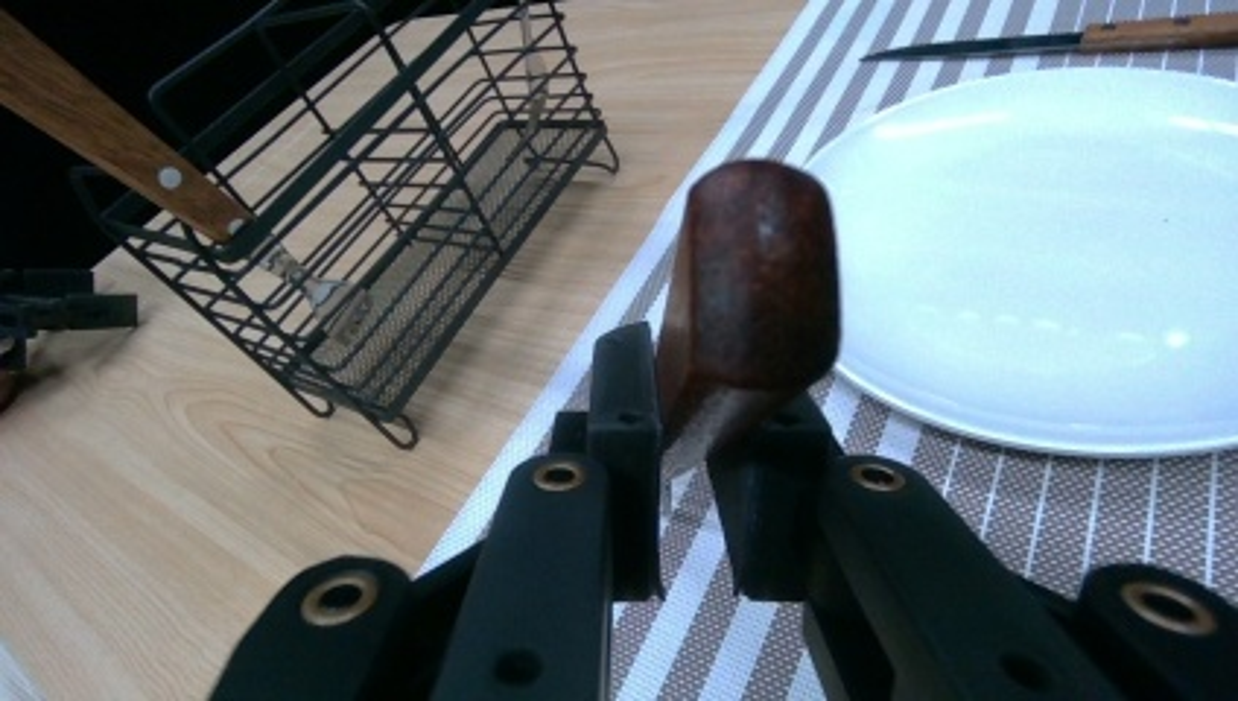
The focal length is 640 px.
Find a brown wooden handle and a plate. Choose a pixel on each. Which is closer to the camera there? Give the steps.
Brown wooden handle: pixel (48, 94), depth: about 14.4 cm
Plate: pixel (1035, 191), depth: about 26.4 cm
Compare the depths: 14.4 < 26.4
Closer: brown wooden handle
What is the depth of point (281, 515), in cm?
28.7
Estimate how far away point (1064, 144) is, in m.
0.27
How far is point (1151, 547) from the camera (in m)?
0.17
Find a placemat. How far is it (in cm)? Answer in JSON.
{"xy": [1067, 515], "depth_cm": 18.6}
